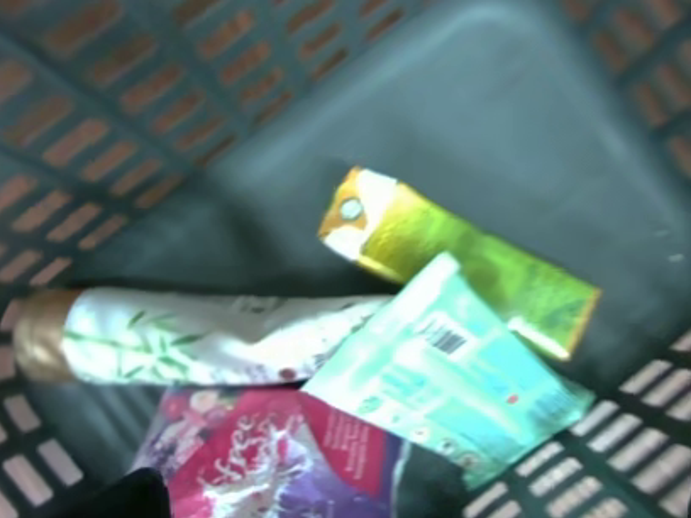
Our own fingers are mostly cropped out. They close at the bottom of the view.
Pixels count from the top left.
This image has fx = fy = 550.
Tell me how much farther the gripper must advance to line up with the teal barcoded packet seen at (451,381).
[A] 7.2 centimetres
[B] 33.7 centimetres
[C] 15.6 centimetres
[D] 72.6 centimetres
C
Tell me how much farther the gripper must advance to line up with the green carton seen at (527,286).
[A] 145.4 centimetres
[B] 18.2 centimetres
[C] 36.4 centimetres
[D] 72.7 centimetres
B
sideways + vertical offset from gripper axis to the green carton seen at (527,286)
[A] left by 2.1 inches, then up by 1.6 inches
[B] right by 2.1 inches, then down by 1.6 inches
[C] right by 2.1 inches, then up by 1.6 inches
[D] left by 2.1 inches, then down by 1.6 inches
B
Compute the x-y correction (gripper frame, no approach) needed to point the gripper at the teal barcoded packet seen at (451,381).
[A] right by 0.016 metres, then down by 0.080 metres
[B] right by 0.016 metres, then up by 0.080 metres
A
